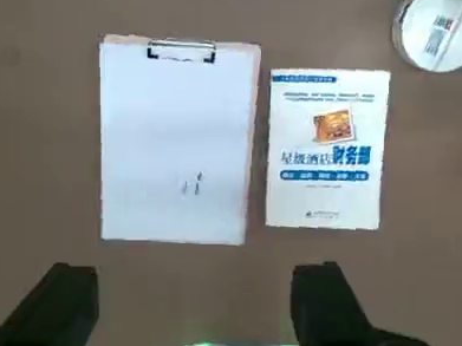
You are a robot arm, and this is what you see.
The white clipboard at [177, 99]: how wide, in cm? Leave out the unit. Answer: 22.1
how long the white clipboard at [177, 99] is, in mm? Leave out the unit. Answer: 309
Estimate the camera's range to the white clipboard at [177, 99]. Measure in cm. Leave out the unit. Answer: 65.9
